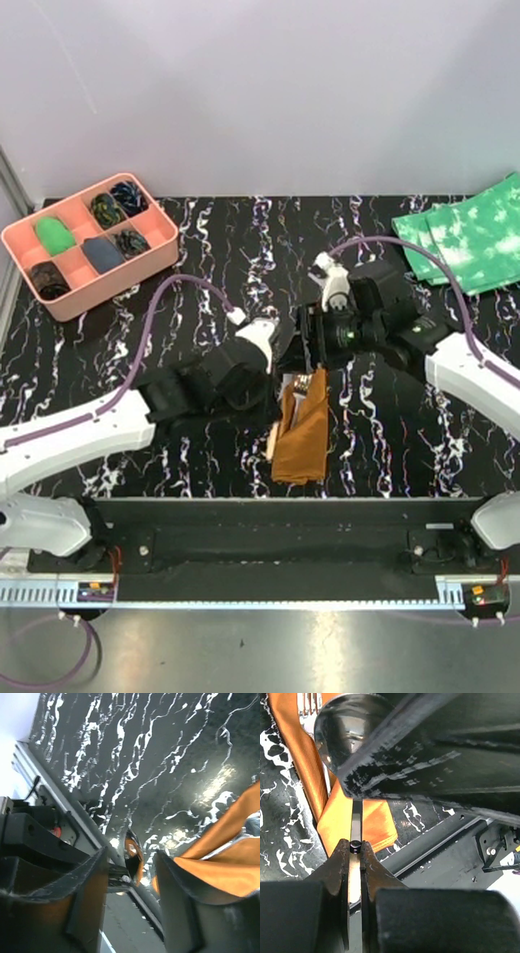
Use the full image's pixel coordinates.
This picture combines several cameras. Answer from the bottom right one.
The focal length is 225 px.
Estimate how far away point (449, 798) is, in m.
0.071
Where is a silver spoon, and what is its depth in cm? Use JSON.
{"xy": [348, 726], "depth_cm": 8.8}
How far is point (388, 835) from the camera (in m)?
0.270
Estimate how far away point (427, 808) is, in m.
0.321
